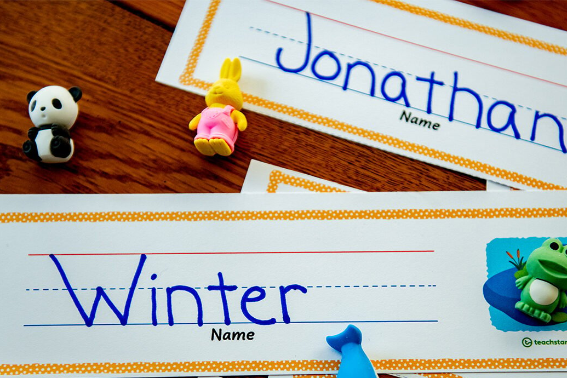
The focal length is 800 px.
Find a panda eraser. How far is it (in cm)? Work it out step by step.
Pixel: (52, 124)
Opposite edges: (45, 162), (58, 85)
Size in pixels = √((58 − 45)² + (162 − 85)²) = 78 px
True size ≈ 3.0 cm
Depth = focal length × true size / size in pixels = 800 × 3.0 / 78 = 30.8 cm
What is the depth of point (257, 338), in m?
0.307
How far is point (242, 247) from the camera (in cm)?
31.4
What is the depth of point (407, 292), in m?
0.310
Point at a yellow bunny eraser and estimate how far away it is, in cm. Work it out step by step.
Pixel: (221, 113)
Opposite edges: (210, 155), (235, 58)
Size in pixels = √((235 − 210)² + (155 − 58)²) = 100 px
True size ≈ 3.9 cm
Depth = focal length × true size / size in pixels = 800 × 3.9 / 100 = 31.2 cm
